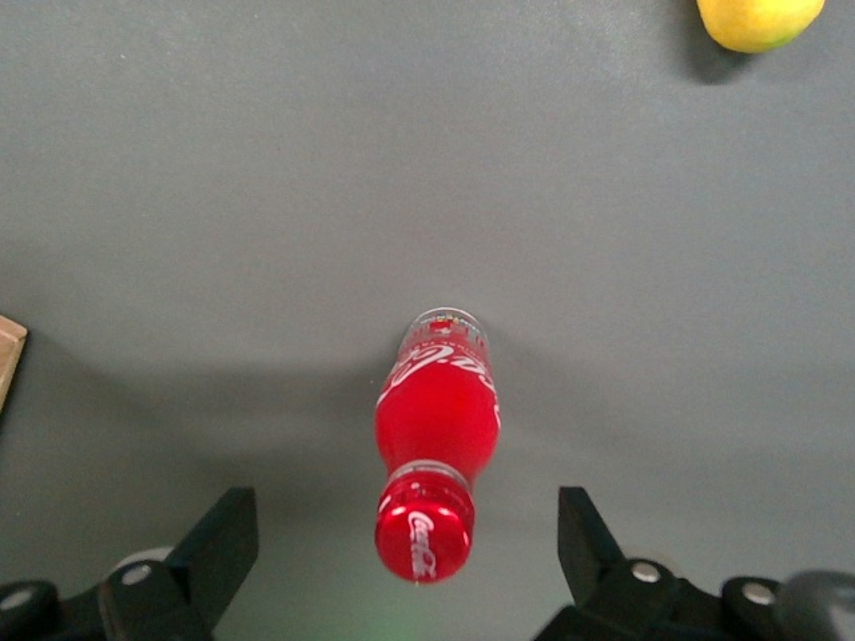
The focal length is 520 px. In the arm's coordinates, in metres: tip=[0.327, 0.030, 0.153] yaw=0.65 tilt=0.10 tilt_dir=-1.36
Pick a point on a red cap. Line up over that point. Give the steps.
Red cap: pixel (425, 514)
Going straight down, the gripper lands at: (401, 498)
Gap right in the image ≈ 0.008 m
Gap up in the image ≈ 0.003 m
Image right, in the arm's axes = (cos(yaw), sin(yaw)) = (cos(0.65), sin(0.65)) = (0.796, 0.605)
Image up, in the arm's axes = (-sin(yaw), cos(yaw)) = (-0.605, 0.796)
Move = gap right * image right + gap up * image up = 0.008 * (0.796, 0.605) + 0.003 * (-0.605, 0.796) = (0.005, 0.007) m
Goal = tip + move = (0.327, 0.030) + (0.005, 0.007) = (0.332, 0.037) m
Length of the move = sqrt(0.005^2 + 0.007^2) = 0.009 m
Lined up to begin with (within 0.02 m)? 0.009 < 0.02, so yes
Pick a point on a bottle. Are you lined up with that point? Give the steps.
Bottle: pixel (437, 421)
Going straight down, the gripper lands at: (401, 498)
Gap right in the image ≈ 0.010 m
Gap up in the image ≈ 0.011 m
Image right, in the arm's axes = (cos(yaw), sin(yaw)) = (cos(0.65), sin(0.65)) = (0.796, 0.605)
Image up, in the arm's axes = (-sin(yaw), cos(yaw)) = (-0.605, 0.796)
Move = gap right * image right + gap up * image up = 0.010 * (0.796, 0.605) + 0.011 * (-0.605, 0.796) = (0.001, 0.015) m
Goal = tip + move = (0.327, 0.030) + (0.001, 0.015) = (0.328, 0.045) m
Length of the move = sqrt(0.001^2 + 0.015^2) = 0.015 m
Lined up (within 0.02 m)? 0.015 < 0.02, so yes
